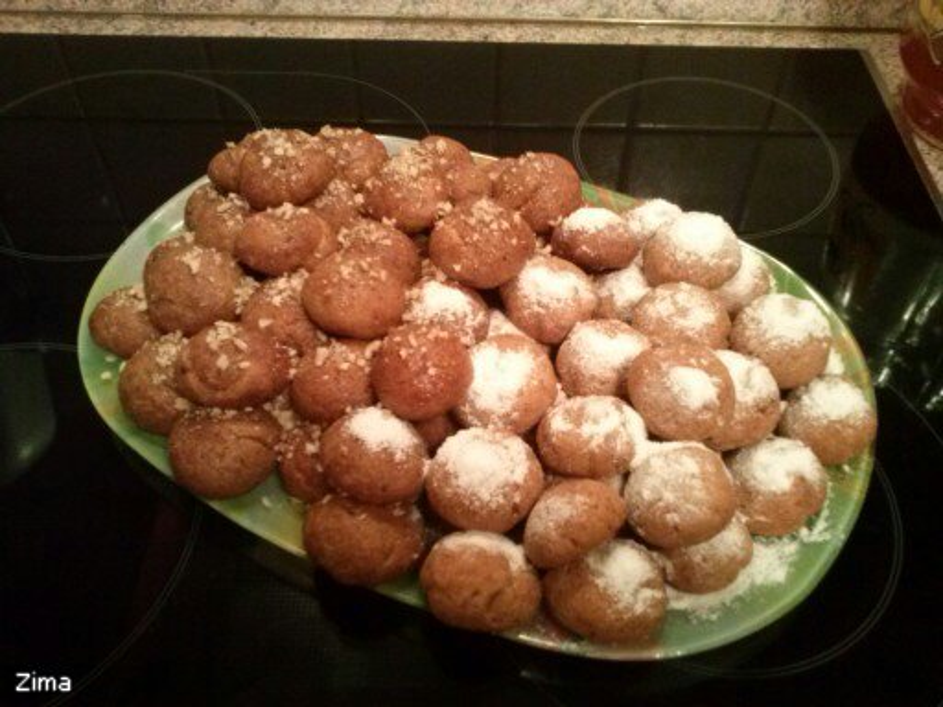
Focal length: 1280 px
- I'm trying to tell which is farther from the camera, the spot at (914, 164) or the round cookie @ (608, 593).
= spot at (914, 164)
- What's the depth of the spot at (575, 139) in this frame (meters)? Leave out the unit.
= 0.672
- does the pile of cookies sit further than 0.22 meters away from the lens
= Yes.
- How far does the camera sit from the spot at (376, 405) (meters)? Leave out the unit.
= 0.479
